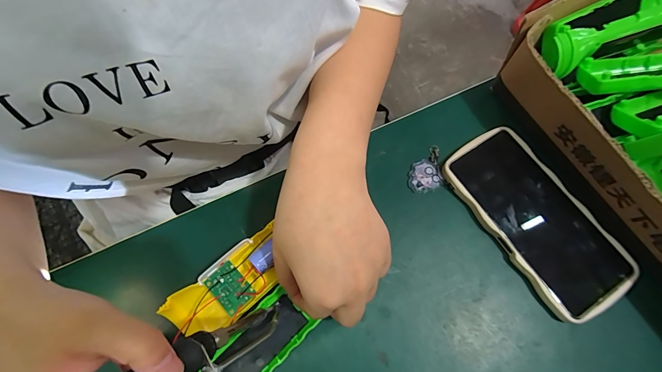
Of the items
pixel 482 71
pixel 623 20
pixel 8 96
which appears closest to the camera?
pixel 8 96

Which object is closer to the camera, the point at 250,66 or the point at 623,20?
the point at 250,66

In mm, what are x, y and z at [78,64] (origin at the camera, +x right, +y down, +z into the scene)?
(-106, -51, 139)

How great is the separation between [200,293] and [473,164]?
0.869ft

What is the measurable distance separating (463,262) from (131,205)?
0.323 metres

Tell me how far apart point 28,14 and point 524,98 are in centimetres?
34.2

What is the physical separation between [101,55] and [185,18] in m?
0.039

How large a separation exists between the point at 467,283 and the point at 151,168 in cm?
26.1

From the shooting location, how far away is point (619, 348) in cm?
26.8

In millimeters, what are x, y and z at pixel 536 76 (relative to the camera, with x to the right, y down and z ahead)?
(172, -92, 279)

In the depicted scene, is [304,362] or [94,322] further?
[304,362]

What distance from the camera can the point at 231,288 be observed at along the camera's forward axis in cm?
25.7

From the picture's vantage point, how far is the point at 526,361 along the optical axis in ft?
0.867

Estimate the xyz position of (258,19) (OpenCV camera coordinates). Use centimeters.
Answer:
(-3.4, -7.8, 15.6)

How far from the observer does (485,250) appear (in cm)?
29.3

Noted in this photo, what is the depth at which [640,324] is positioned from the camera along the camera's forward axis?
10.71 inches

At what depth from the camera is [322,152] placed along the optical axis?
0.203m

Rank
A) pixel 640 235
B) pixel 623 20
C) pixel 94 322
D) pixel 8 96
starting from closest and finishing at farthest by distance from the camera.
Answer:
pixel 8 96 < pixel 94 322 < pixel 640 235 < pixel 623 20

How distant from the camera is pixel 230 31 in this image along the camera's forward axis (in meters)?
0.152

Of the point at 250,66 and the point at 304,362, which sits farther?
the point at 304,362

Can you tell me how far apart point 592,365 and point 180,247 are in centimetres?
35.4

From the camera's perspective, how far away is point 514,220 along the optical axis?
0.290m

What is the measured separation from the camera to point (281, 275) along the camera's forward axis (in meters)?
0.240
